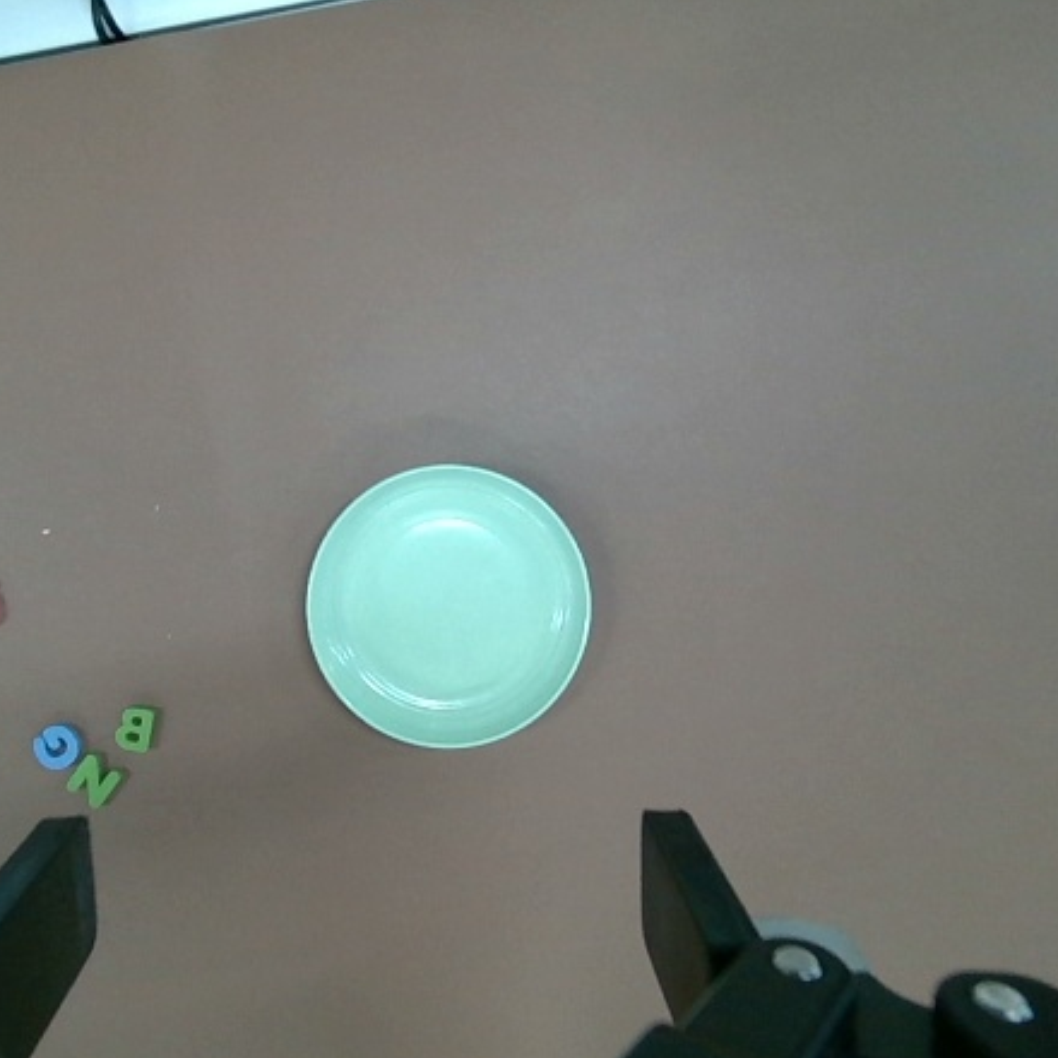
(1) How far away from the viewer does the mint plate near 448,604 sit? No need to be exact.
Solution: approximately 26 inches
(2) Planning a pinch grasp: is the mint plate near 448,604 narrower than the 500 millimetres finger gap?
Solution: yes
